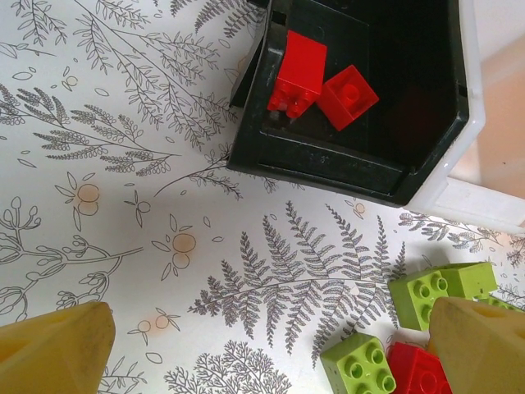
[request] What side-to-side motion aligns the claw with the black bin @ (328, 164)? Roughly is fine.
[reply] right by 3 cm
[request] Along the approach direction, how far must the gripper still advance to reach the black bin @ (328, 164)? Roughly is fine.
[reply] 10 cm
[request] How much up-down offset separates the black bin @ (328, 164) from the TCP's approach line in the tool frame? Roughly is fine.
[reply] up by 1 cm
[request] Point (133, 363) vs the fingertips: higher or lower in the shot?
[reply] lower
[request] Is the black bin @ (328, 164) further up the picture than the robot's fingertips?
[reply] yes
